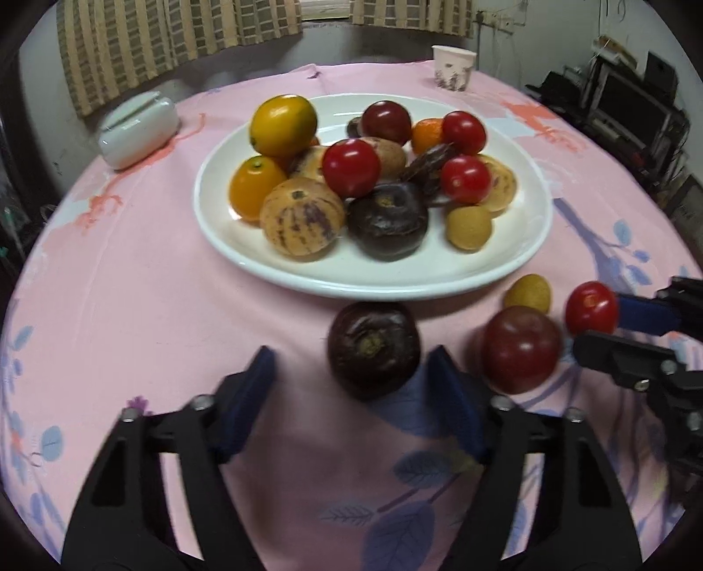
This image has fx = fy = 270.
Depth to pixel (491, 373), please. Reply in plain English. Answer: It's 3.8 inches away.
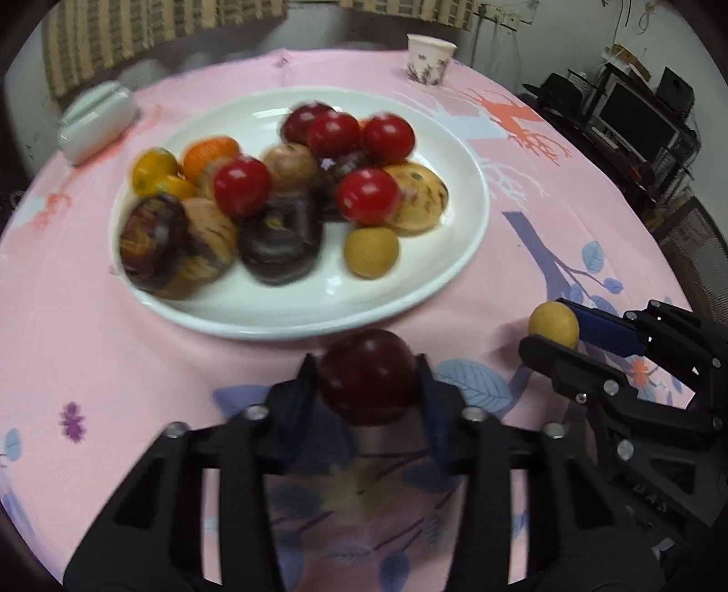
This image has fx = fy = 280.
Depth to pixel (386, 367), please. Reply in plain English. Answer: It's 3.8 inches away.
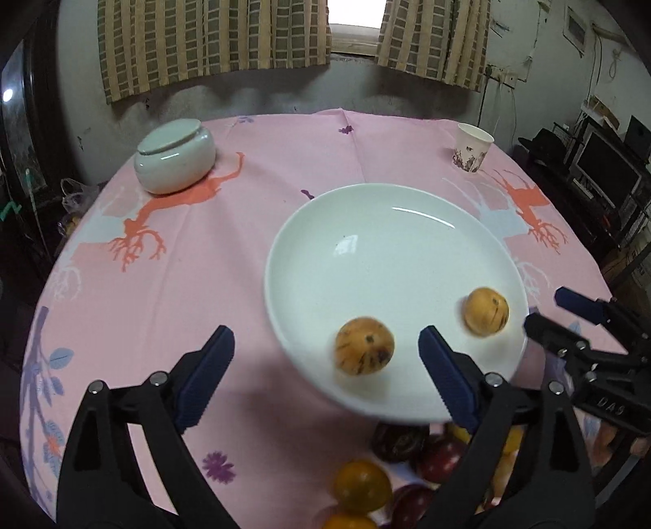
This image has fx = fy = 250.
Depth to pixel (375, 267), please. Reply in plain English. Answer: It's 9.6 inches away.
